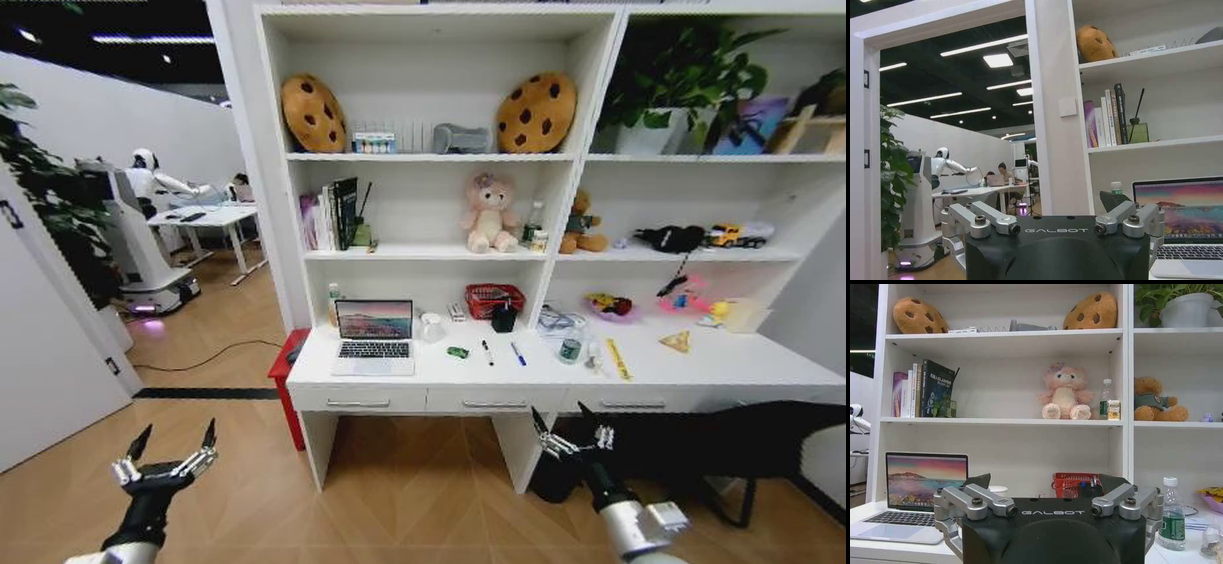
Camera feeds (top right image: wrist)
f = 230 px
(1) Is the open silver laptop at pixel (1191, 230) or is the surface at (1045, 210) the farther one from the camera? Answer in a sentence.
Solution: That's the surface at (1045, 210).
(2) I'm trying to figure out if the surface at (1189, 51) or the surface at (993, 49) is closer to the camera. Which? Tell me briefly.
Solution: Closer: the surface at (1189, 51)
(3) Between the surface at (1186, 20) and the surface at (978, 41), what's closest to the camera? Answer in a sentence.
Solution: It looks like the surface at (1186, 20) is nearer.
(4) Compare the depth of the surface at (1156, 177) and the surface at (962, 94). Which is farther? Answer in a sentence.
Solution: That's the surface at (962, 94).
